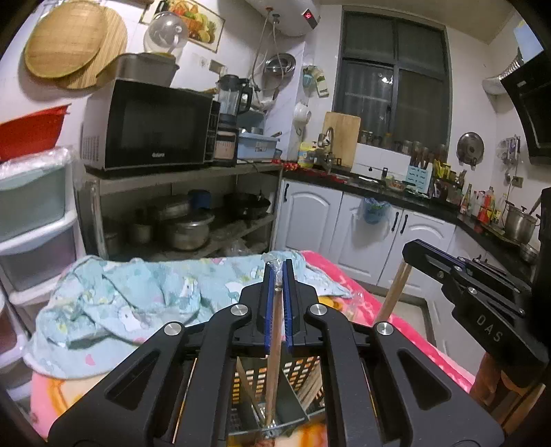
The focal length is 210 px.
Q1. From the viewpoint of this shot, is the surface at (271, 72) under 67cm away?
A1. no

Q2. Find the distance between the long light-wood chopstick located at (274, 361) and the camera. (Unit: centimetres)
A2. 11.8cm

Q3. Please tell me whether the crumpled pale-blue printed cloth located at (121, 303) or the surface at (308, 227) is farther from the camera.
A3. the surface at (308, 227)

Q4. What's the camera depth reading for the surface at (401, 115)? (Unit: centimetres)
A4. 152.3cm

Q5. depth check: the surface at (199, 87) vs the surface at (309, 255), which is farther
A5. the surface at (199, 87)

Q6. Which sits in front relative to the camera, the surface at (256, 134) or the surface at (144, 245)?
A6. the surface at (144, 245)

